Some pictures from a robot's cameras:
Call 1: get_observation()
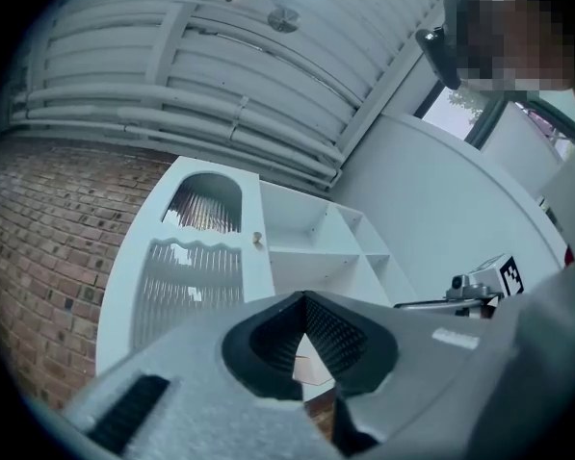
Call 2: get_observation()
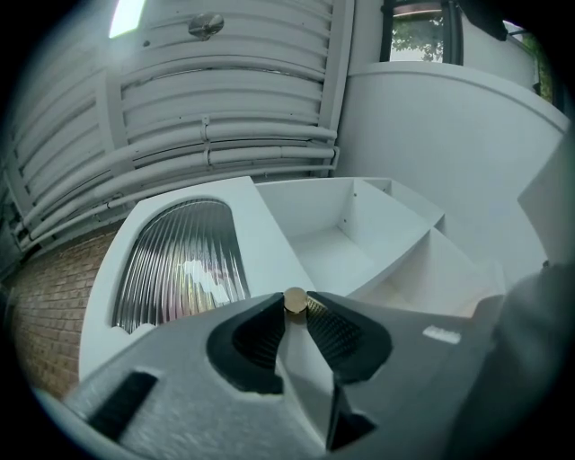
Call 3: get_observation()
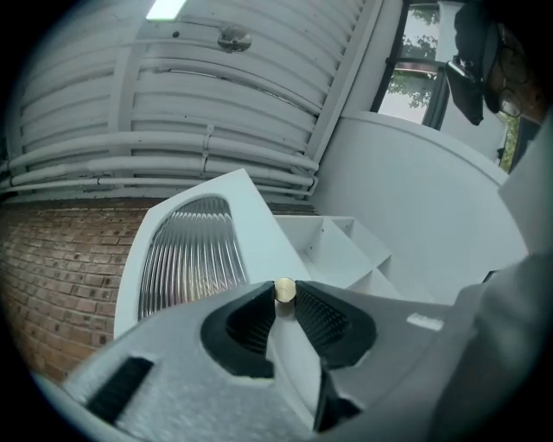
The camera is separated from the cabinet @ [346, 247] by 53.1 cm.
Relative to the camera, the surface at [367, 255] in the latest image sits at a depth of 68.0 cm.
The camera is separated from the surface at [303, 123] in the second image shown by 116.7 cm.
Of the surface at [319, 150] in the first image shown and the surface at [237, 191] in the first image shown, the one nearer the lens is the surface at [237, 191] in the first image shown.
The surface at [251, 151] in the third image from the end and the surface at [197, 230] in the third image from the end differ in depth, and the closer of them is the surface at [197, 230] in the third image from the end.
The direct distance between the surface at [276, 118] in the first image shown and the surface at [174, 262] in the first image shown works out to 145.2 cm.
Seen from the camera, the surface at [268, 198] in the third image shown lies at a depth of 127.2 cm.
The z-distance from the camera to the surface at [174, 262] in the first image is 23.3 cm.
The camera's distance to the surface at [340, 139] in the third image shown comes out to 117.0 cm.
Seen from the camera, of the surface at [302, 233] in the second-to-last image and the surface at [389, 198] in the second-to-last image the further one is the surface at [302, 233] in the second-to-last image.
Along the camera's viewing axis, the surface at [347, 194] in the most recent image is 116.1 cm out.
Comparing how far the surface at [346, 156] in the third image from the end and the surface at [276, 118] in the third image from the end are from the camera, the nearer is the surface at [276, 118] in the third image from the end.
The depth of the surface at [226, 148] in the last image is 76.6 cm.
